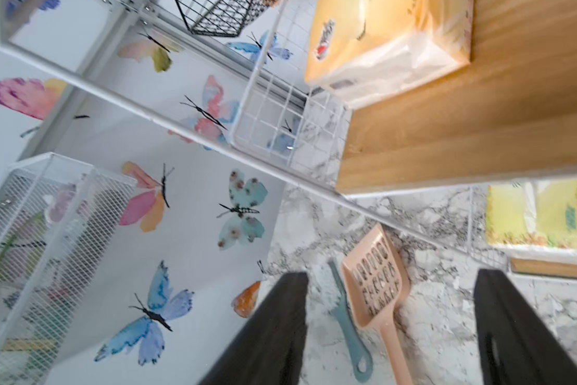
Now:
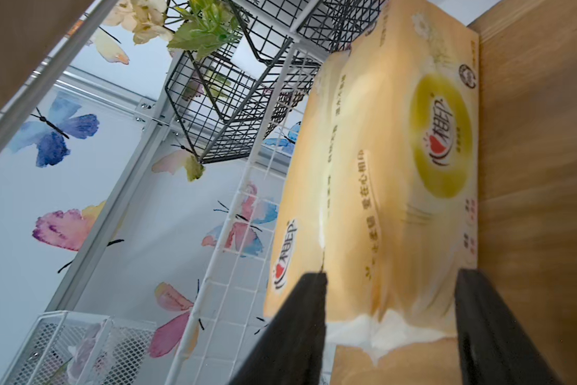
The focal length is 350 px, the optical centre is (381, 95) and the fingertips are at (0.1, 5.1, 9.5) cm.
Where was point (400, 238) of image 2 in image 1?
out of view
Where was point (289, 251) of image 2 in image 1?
[329, 36]
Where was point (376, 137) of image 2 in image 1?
out of view
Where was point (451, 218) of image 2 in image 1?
out of view
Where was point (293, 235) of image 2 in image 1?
[331, 27]
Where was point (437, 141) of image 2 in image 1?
out of view
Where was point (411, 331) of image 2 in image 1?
[433, 49]
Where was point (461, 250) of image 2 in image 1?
[463, 18]
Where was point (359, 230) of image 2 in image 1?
out of view
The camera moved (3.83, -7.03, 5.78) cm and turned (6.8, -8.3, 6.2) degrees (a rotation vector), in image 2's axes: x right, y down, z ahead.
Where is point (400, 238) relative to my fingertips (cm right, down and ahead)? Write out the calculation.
In image 1: out of view, so can't triangulate
Depth by eye ≈ 10.9 cm
Right of the camera ≈ 0.6 cm
Down from the camera ≈ 4.2 cm
From the fingertips = (right, down, depth) - fingertips = (0.6, 4.2, 10.9) - (0.1, 5.1, 9.5) = (0.5, -0.9, 1.4) cm
Between the fingers? no
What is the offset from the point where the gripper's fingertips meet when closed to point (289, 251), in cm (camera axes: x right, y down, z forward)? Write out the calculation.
In image 1: (329, 36)
Lens distortion: small, but non-square pixels can throw off triangulation
Depth by eye ≈ 15.6 cm
Right of the camera ≈ -4.1 cm
Down from the camera ≈ 6.5 cm
From the fingertips = (right, down, depth) - fingertips = (-4.1, 6.5, 15.6) - (0.1, 5.1, 9.5) = (-4.2, 1.4, 6.1) cm
Between the fingers? no
